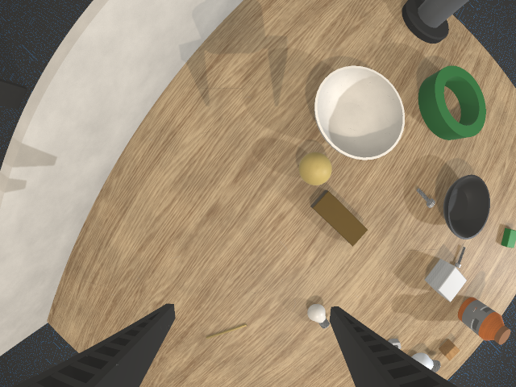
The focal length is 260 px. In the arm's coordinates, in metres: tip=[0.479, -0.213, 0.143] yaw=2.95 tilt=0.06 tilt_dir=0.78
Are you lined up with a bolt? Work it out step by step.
Bolt: pixel (430, 201)
Spot straight below the gripper: (263, 223)
Gap right in the image ≈ 0.251 m
Gap up in the image ≈ 0.032 m
Image right, in the arm's axes = (cos(yaw), sin(yaw)) = (cos(2.95), sin(2.95)) = (-0.982, 0.190)
Image up, in the arm's axes = (-sin(yaw), cos(yaw)) = (-0.190, -0.982)
Move = gap right × image right + gap up × image up = 0.251 × (-0.982, 0.190) + 0.032 × (-0.190, -0.982) = (-0.253, 0.016) m
Target = tip + move = (0.479, -0.213) + (-0.253, 0.016) = (0.226, -0.197) m
Length of the move = √((-0.253)² + 0.016²) = 0.254 m
Lined up (within 0.02 m)? 0.254 ≥ 0.02, so no
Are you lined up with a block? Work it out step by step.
Block: pixel (339, 217)
Spot straight below the gripper: (263, 223)
Gap right in the image ≈ 0.099 m
Gap up in the image ≈ 0.013 m
Image right, in the arm's axes = (cos(yaw), sin(yaw)) = (cos(2.95), sin(2.95)) = (-0.982, 0.190)
Image up, in the arm's axes = (-sin(yaw), cos(yaw)) = (-0.190, -0.982)
Move = gap right × image right + gap up × image up = 0.099 × (-0.982, 0.190) + 0.013 × (-0.190, -0.982) = (-0.100, 0.006) m
Target = tip + move = (0.479, -0.213) + (-0.100, 0.006) = (0.379, -0.207) m
Length of the move = √((-0.100)² + 0.006²) = 0.100 m
Lined up (within 0.02 m)? 0.100 ≥ 0.02, so no
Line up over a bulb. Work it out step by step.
Bulb: pixel (318, 315)
Spot straight below the gripper: (263, 223)
Gap right in the image ≈ 0.079 m
Gap up in the image ≈ -0.130 m
Image right, in the arm's axes = (cos(yaw), sin(yaw)) = (cos(2.95), sin(2.95)) = (-0.982, 0.190)
Image up, in the arm's axes = (-sin(yaw), cos(yaw)) = (-0.190, -0.982)
Move = gap right × image right + gap up × image up = 0.079 × (-0.982, 0.190) + (-0.130) × (-0.190, -0.982) = (-0.053, 0.143) m
Target = tip + move = (0.479, -0.213) + (-0.053, 0.143) = (0.426, -0.070) m
Length of the move = √((-0.053)² + 0.143²) = 0.153 m
Lined up already (within 0.02 m)? 0.153 ≥ 0.02, so no
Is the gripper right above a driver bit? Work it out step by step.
Driver bit: pixel (226, 331)
Spot straight below the gripper: (263, 223)
Gap right in the image ≈ -0.057 m
Gap up in the image ≈ -0.177 m
Image right, in the arm's axes = (cos(yaw), sin(yaw)) = (cos(2.95), sin(2.95)) = (-0.982, 0.190)
Image up, in the arm's axes = (-sin(yaw), cos(yaw)) = (-0.190, -0.982)
Move = gap right × image right + gap up × image up = -0.057 × (-0.982, 0.190) + (-0.177) × (-0.190, -0.982) = (0.090, 0.163) m
Target = tip + move = (0.479, -0.213) + (0.090, 0.163) = (0.569, -0.050) m
Length of the move = √(0.090² + 0.163²) = 0.186 m
Lined up (within 0.02 m)? 0.186 ≥ 0.02, so no
